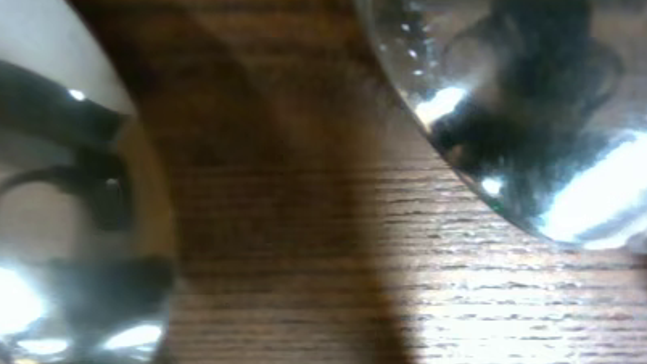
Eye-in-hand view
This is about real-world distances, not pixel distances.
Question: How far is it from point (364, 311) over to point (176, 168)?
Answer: roughly 4.0 cm

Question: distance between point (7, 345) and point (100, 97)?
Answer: roughly 3.8 cm

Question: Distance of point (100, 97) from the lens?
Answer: roughly 6.8 cm

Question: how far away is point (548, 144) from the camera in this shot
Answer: roughly 6.5 cm

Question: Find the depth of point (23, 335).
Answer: roughly 6.8 cm

